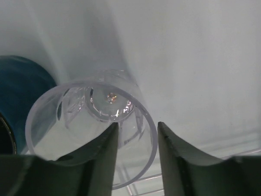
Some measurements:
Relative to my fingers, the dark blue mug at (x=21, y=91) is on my left.
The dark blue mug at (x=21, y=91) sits 5in from the camera.
